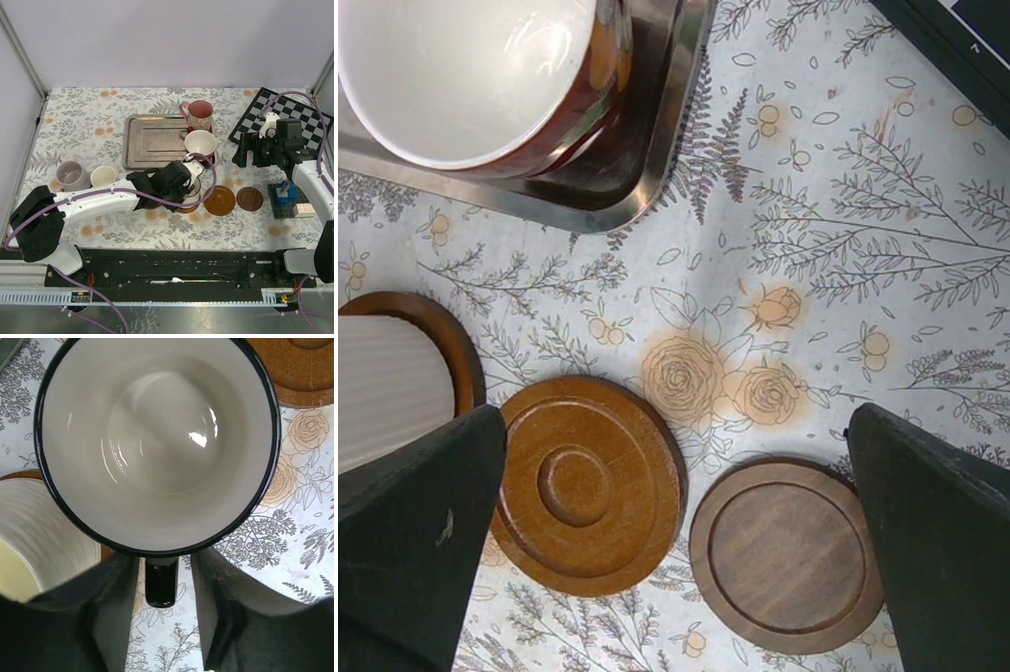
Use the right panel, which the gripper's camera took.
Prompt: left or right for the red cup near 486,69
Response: Left

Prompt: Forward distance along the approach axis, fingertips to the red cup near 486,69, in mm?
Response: 196 millimeters

